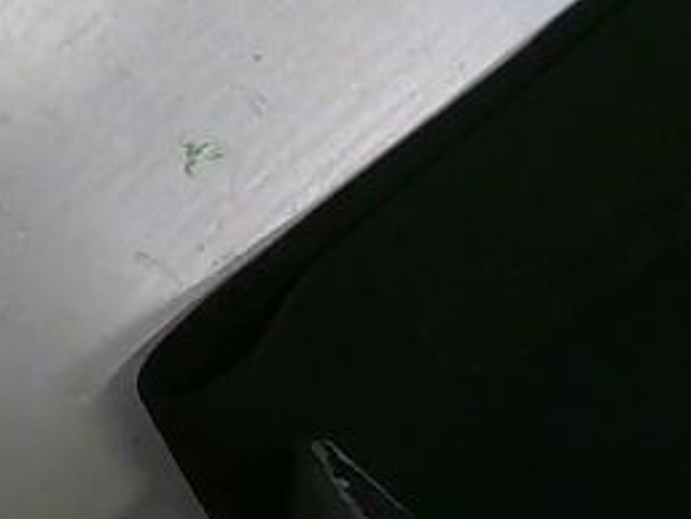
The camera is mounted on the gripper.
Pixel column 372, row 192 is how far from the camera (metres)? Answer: 0.175 metres
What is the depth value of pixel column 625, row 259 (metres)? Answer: 0.189 metres
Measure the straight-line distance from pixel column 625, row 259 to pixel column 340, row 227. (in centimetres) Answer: 5.1 centimetres
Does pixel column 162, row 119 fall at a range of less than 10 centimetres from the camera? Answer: No
